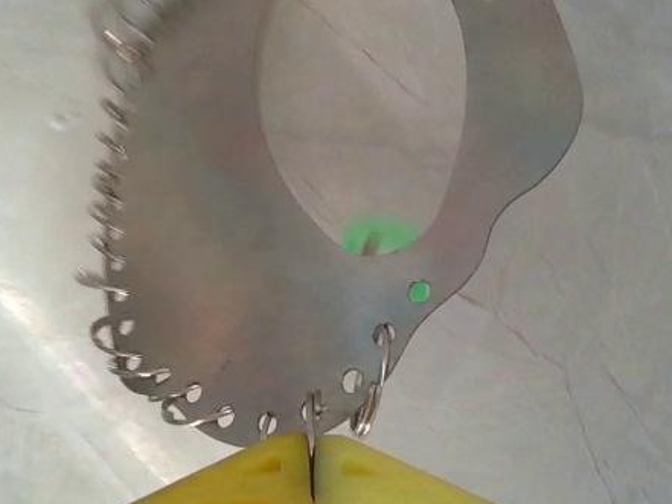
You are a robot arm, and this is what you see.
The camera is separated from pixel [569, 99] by 0.221 meters.
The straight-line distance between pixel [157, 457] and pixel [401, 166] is 0.139 meters.
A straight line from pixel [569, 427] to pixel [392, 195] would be 0.113 meters long.
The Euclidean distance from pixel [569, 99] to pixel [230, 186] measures 0.126 meters.
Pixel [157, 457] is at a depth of 0.218 meters.
